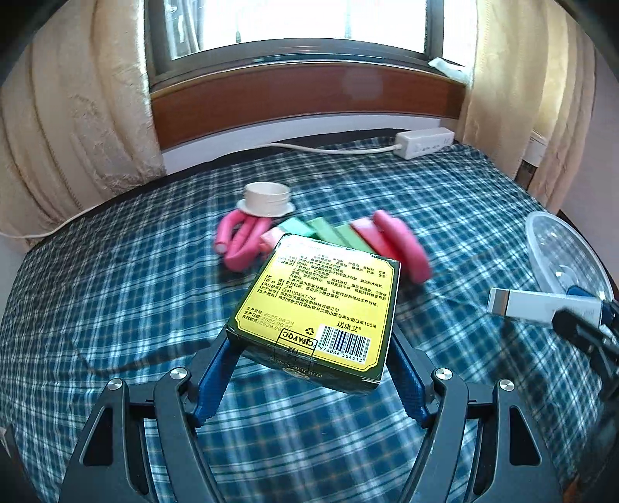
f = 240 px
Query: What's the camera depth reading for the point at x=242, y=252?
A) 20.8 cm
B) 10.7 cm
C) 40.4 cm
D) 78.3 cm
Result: A
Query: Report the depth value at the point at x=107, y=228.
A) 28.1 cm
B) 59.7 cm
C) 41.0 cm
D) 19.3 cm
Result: A
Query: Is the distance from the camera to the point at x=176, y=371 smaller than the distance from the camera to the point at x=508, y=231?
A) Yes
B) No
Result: A
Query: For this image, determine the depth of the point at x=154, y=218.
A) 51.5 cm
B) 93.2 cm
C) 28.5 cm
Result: C
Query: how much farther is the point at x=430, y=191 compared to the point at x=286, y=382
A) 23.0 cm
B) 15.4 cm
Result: B
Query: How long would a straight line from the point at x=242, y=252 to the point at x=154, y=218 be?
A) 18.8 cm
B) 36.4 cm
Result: A
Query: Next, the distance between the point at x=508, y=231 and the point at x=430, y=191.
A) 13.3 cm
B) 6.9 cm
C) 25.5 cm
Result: A
